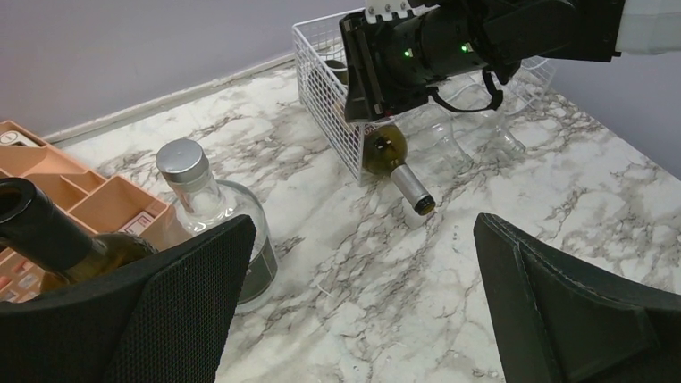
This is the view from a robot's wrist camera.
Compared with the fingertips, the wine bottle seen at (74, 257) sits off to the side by 17.2 centimeters left.
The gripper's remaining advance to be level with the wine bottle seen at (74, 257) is 2.6 centimeters.
